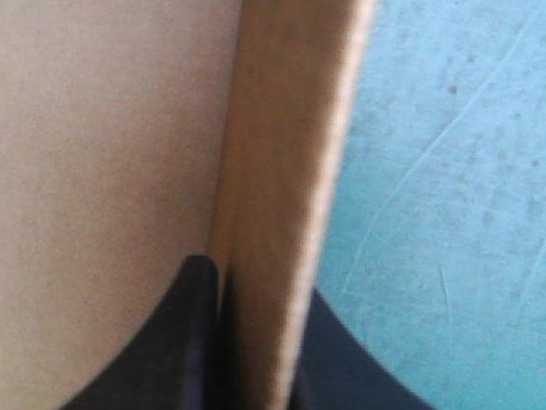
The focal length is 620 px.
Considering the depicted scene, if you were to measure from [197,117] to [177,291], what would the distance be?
8.0 centimetres

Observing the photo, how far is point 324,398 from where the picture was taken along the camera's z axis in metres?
0.076

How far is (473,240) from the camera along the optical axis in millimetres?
187

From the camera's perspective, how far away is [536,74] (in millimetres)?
177

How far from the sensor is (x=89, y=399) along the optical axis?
0.074m

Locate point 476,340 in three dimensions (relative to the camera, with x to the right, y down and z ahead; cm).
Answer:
(6.0, 3.9, 19.4)

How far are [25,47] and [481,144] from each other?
0.431ft

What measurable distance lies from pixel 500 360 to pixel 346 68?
15.0 cm

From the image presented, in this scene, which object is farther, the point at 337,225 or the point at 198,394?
the point at 337,225

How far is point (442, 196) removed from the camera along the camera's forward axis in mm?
184

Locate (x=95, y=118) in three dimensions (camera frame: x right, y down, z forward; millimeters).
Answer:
(-50, -24, 171)

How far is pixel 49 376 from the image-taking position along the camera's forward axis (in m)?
0.187

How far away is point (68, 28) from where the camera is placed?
165mm

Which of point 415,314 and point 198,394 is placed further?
point 415,314

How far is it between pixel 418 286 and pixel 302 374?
0.374 ft

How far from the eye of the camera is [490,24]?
0.568 feet

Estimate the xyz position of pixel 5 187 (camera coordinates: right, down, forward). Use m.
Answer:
(-0.076, -0.005, 0.173)

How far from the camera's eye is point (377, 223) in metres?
0.185

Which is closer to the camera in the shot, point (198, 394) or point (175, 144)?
point (198, 394)

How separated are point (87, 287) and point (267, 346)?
0.109 meters
